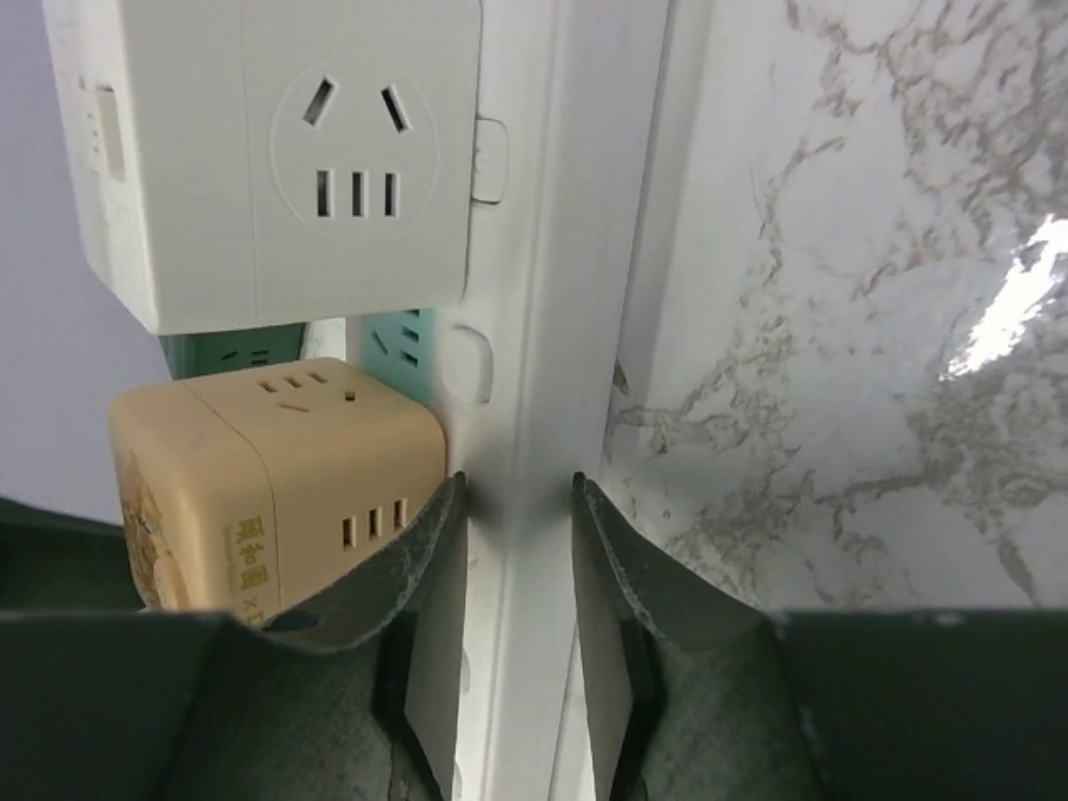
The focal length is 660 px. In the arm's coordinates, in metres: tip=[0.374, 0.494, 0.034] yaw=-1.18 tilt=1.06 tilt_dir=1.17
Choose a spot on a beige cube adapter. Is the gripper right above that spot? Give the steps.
Beige cube adapter: at (269, 476)
Spot straight below the gripper: (522, 492)
Error right in the image ≈ -0.015 m
Error up in the image ≈ 0.011 m
Image right, in the arm's axes = (cos(yaw), sin(yaw)) = (cos(-1.18), sin(-1.18)) = (0.381, -0.925)
Image up, in the arm's axes = (-sin(yaw), cos(yaw)) = (0.925, 0.381)
Move = error right × image right + error up × image up = -0.015 × (0.381, -0.925) + 0.011 × (0.925, 0.381) = (0.004, 0.018) m
Target = tip + move = (0.374, 0.494) + (0.004, 0.018) = (0.378, 0.512) m
Distance to move = √(0.004² + 0.018²) = 0.018 m
Lined up (within 0.02 m)? 0.018 < 0.02, so yes
